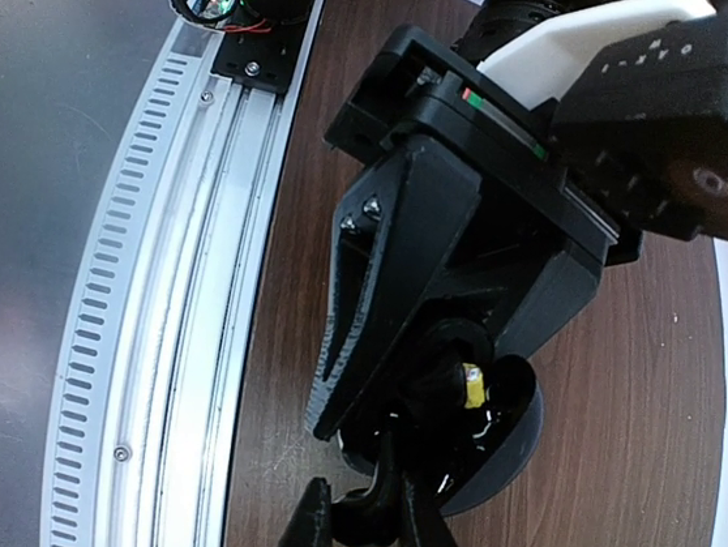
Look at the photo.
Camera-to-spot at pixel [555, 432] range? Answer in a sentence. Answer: The spot at pixel [555, 432] appears at a camera distance of 37.6cm.
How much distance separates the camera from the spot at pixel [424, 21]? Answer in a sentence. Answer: From the viewpoint of this photo, the spot at pixel [424, 21] is 44.1cm away.
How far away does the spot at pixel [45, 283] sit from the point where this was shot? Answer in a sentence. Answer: The range from the camera to the spot at pixel [45, 283] is 25.1cm.
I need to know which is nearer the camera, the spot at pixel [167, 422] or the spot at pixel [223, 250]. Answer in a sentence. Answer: Comparing the spot at pixel [167, 422] with the spot at pixel [223, 250], the nearer to the camera is the spot at pixel [167, 422].
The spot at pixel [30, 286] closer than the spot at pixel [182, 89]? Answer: Yes.
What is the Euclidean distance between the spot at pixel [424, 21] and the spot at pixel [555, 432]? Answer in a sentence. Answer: The spot at pixel [555, 432] lies at a distance from the spot at pixel [424, 21] of about 45.3cm.
